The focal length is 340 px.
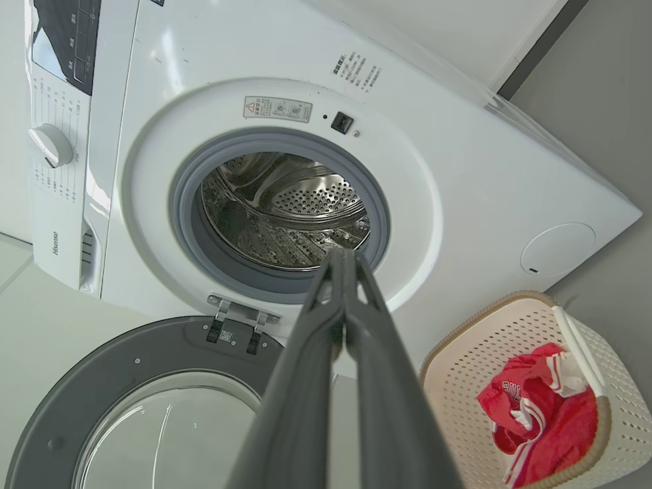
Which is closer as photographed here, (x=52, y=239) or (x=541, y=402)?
(x=541, y=402)

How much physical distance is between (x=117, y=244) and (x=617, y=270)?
31.59 inches

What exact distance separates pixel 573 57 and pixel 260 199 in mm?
861

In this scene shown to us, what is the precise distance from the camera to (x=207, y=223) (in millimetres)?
602

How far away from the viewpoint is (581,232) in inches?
19.48

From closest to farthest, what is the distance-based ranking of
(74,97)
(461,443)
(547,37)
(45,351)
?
(74,97), (461,443), (547,37), (45,351)

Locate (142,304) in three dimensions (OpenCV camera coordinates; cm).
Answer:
(-34.6, 11.2, 64.4)

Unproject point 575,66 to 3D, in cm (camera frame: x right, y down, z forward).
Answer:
(58.3, -41.7, 74.7)

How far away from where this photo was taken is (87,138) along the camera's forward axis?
1.459 ft

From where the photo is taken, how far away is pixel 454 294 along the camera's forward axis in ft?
1.936

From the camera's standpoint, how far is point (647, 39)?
59.1 cm

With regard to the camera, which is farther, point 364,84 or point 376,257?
point 376,257

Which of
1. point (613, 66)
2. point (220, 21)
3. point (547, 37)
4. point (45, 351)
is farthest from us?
point (45, 351)

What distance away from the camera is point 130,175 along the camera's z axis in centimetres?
47.8

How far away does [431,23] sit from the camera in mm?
832

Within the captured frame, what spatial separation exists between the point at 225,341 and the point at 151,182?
11.81 inches

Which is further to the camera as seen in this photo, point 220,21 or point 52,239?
point 52,239

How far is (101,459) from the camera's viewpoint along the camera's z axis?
0.490 meters

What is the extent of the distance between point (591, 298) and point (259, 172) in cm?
77.3

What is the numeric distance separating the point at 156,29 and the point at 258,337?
500 mm

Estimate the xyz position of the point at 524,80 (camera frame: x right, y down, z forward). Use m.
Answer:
(0.546, -0.454, 0.895)

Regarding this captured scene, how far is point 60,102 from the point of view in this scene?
1.375 feet

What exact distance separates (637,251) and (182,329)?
0.750 meters
